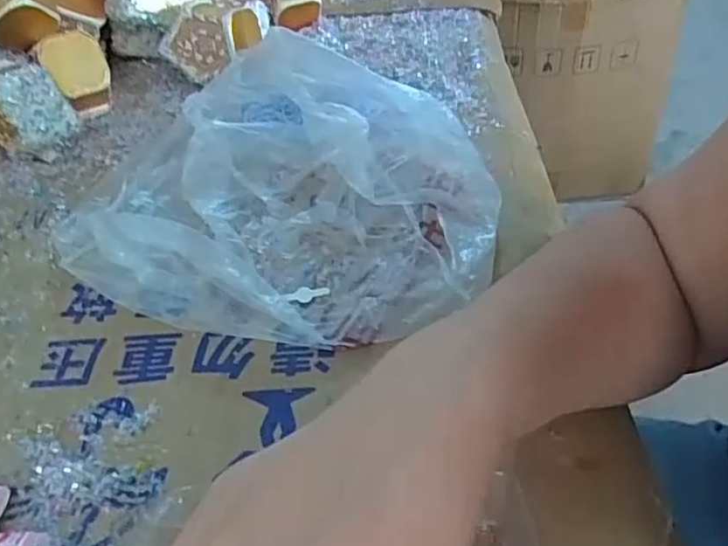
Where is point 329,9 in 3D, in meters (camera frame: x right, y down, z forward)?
(-0.036, -0.274, 0.681)

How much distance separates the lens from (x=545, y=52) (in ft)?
4.216

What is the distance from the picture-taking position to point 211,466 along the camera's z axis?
328mm

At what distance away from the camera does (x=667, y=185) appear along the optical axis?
1.089 feet

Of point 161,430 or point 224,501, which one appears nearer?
point 224,501

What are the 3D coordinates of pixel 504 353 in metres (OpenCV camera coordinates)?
(0.052, 0.030, 0.244)

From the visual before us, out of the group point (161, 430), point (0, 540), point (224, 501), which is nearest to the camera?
point (224, 501)

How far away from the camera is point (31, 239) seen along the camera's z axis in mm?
463

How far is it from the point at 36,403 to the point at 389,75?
39.7 cm

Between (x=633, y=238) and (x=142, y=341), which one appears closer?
(x=633, y=238)

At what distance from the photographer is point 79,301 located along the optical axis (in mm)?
415

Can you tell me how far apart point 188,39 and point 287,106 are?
11.8cm

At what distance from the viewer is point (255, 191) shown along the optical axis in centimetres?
47.3

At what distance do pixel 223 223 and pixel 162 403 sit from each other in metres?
0.128

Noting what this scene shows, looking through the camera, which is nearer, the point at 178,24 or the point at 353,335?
the point at 353,335

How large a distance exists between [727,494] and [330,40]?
0.505 m

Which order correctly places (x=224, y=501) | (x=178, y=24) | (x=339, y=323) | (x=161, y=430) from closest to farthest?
(x=224, y=501), (x=161, y=430), (x=339, y=323), (x=178, y=24)

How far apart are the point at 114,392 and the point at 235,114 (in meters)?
0.262

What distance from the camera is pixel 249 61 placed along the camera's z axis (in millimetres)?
530

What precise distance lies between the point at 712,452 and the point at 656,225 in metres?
0.213

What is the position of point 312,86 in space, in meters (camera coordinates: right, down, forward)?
(-0.041, -0.149, 0.525)

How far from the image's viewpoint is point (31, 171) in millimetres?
520

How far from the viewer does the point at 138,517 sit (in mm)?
309
